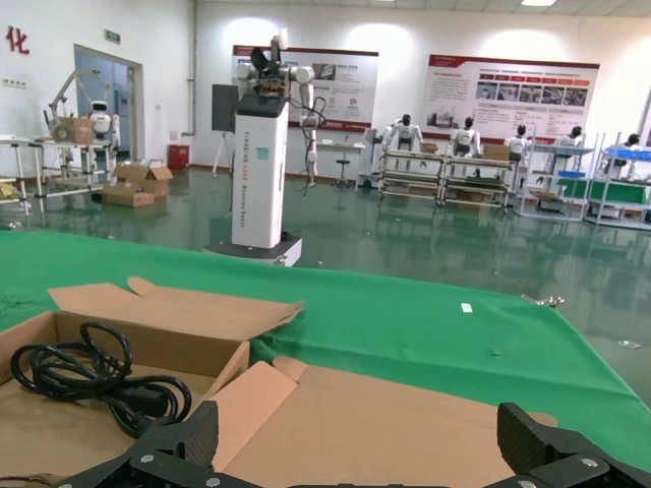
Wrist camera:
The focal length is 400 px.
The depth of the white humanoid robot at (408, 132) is 250 inches.
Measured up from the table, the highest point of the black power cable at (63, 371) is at 2 inches.
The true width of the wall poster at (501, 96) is 46 inches.
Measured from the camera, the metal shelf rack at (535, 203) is 241 inches away.
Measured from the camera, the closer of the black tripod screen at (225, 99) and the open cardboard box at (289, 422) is the open cardboard box.
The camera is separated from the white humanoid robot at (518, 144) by 236 inches.
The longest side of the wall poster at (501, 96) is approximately 98 inches.
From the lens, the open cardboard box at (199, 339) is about 18 inches away.
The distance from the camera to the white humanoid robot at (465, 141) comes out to 247 inches.
